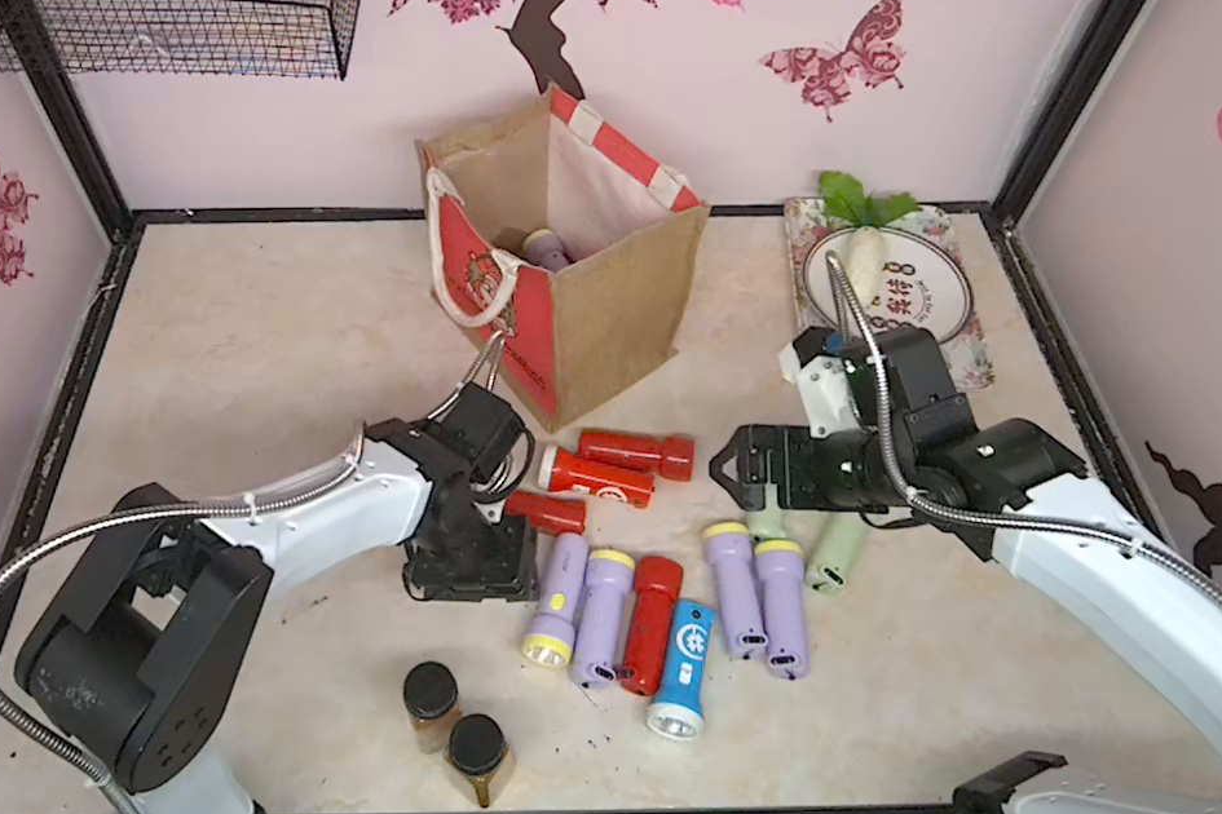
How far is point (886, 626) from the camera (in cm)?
89.1
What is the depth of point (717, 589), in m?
0.892
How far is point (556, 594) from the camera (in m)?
0.865
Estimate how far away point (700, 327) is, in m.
1.119
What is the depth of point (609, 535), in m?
0.948
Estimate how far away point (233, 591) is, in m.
0.461
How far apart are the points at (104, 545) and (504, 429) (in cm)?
34.8
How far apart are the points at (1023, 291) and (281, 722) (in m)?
1.017
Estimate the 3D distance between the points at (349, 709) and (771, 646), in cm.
38.4
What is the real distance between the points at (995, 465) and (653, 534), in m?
0.428
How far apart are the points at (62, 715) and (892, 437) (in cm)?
51.4
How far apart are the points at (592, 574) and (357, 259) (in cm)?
51.5
